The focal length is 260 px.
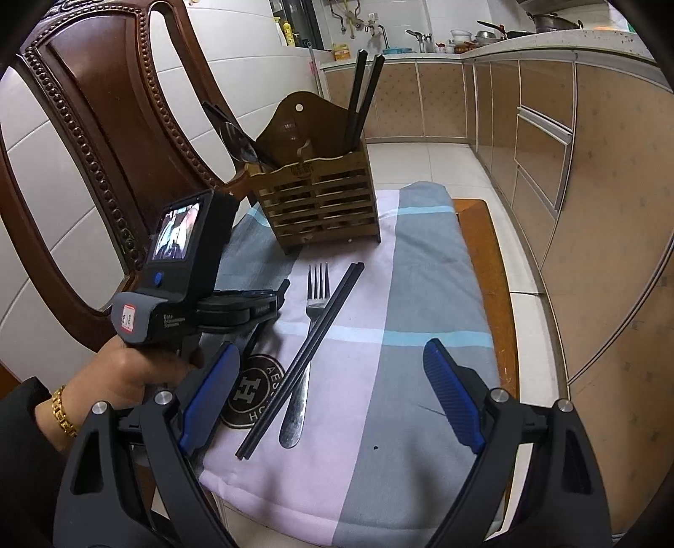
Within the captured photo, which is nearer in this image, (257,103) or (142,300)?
(142,300)

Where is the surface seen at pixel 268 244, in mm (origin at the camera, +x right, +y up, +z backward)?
(-102, 45, -390)

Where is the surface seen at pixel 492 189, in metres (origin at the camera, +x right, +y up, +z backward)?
(0.872, 0.464, -1.182)

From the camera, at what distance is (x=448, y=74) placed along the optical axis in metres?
1.41

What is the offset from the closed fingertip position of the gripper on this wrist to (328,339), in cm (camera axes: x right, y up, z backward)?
(-0.6, -2.5, -10.8)

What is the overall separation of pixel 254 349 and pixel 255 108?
1.20 metres

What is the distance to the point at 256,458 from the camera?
162mm

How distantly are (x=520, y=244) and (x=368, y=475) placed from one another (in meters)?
1.04

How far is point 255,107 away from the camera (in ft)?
3.33

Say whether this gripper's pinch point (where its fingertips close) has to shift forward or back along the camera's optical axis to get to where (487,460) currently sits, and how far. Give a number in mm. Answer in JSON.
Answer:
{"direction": "back", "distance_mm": 84}

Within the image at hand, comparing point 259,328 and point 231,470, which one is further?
point 259,328

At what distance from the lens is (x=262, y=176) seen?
10.92 inches

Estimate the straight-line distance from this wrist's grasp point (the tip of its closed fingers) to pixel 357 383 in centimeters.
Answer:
8.8

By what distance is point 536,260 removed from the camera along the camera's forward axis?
0.69m

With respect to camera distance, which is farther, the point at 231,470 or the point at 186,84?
the point at 186,84

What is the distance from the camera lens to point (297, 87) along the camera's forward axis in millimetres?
1337

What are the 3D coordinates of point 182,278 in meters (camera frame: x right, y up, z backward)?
(-0.095, -0.003, -0.144)

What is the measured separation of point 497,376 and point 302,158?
280 millimetres

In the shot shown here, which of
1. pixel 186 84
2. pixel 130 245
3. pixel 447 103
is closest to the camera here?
pixel 130 245

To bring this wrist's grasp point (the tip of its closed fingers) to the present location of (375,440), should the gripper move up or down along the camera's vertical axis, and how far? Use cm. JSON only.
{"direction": "down", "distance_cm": 8.2}

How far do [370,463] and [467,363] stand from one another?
4.16 inches

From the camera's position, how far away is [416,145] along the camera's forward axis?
187.7 centimetres

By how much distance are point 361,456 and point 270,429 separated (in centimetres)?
7.8

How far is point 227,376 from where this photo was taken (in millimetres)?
98

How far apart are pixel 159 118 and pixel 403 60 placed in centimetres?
201.4

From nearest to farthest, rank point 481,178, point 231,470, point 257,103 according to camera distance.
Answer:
1. point 231,470
2. point 257,103
3. point 481,178

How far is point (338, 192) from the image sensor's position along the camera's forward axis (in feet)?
0.95
